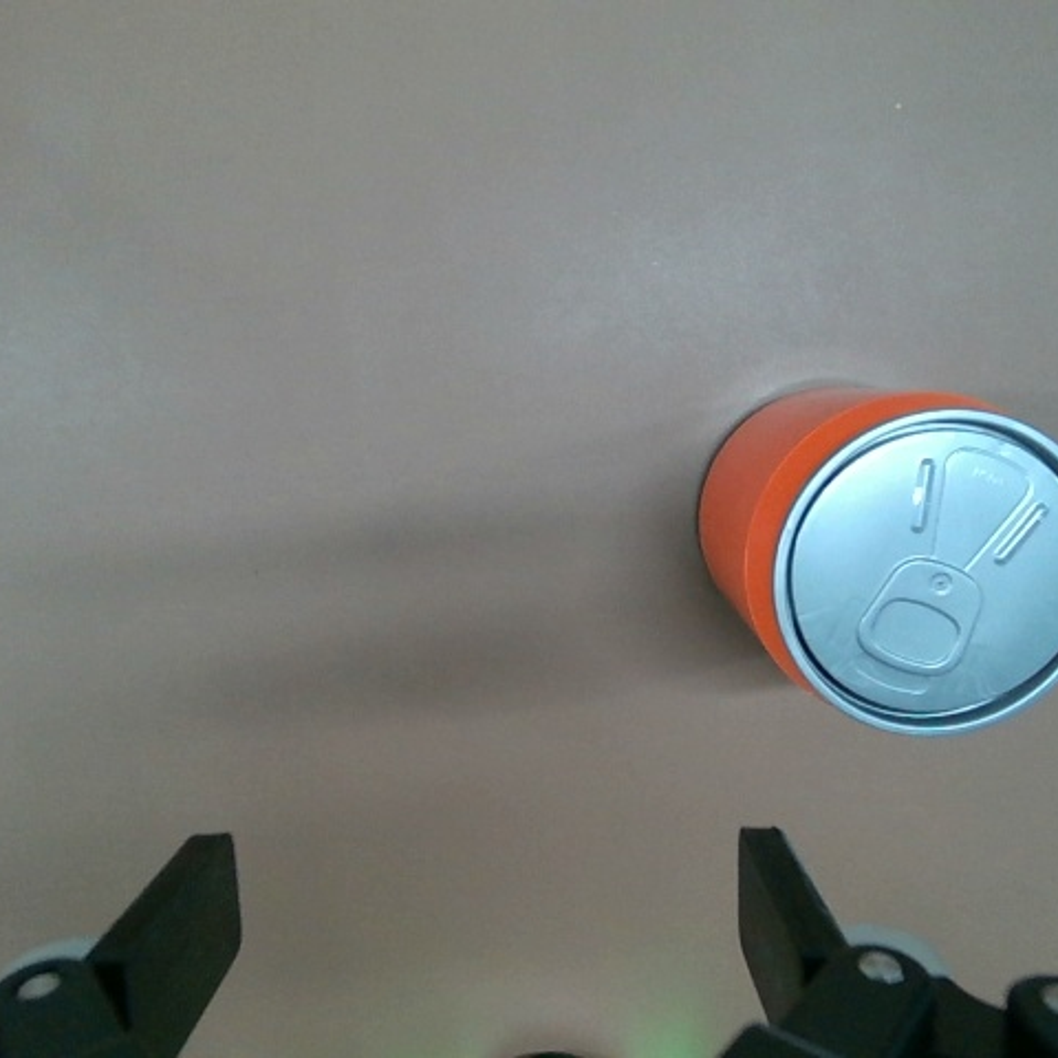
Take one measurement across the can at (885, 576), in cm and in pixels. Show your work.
Actual size ~ 16.8 cm
Opposite edges: (818, 693), (987, 403)
Size in the image = sqrt((987 - 818)**2 + (693 - 403)**2) = 336 px
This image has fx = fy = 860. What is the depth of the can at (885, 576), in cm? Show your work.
Depth = focal length * actual size / size in the image = 860 * 16.8 / 336 = 43.0 cm
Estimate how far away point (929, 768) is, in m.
0.65
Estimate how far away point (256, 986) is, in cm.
70.6
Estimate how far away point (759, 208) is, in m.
0.58
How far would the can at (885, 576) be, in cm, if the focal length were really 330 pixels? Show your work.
Depth = focal length * actual size / size in the image = 330 * 16.8 / 336 = 16.5 cm
